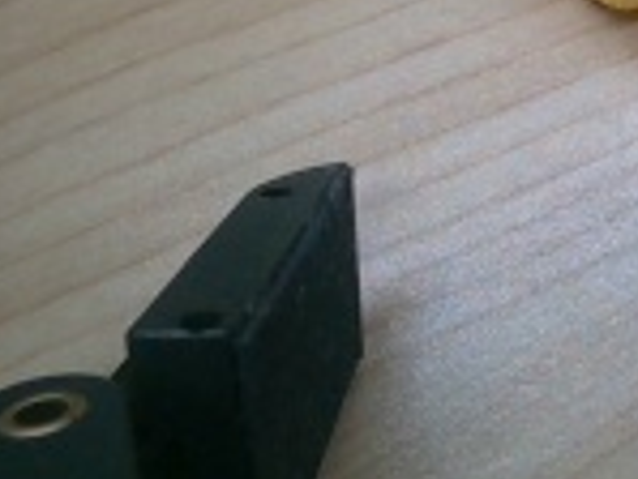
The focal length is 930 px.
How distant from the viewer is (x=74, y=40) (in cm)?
13.8

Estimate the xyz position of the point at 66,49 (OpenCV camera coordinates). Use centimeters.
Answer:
(-3.4, -2.7, 13.8)

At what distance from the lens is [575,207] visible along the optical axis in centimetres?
11.2

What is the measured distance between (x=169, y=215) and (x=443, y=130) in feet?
0.117

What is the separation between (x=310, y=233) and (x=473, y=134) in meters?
0.044

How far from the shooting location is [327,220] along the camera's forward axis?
0.086m

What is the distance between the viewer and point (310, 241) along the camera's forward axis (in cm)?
8.2

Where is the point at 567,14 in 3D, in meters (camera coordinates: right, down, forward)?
(0.034, -0.031, 0.125)

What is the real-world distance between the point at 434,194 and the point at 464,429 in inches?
1.18

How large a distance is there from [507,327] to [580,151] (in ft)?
0.084

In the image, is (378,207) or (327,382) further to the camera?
(378,207)

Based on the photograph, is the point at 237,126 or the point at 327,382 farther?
the point at 237,126

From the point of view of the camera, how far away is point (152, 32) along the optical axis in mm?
137

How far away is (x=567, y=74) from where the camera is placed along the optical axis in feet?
0.395

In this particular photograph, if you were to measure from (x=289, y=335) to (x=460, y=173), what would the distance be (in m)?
0.048

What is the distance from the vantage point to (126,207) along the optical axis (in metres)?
0.124

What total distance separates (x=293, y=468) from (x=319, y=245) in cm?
1.9

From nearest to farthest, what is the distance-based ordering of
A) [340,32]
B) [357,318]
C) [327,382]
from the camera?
[327,382] < [357,318] < [340,32]

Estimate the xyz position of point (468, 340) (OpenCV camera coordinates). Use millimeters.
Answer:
(17, 12, 107)

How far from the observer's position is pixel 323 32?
13.1 cm

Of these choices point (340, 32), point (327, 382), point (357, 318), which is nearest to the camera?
point (327, 382)

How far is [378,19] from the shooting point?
0.130 m
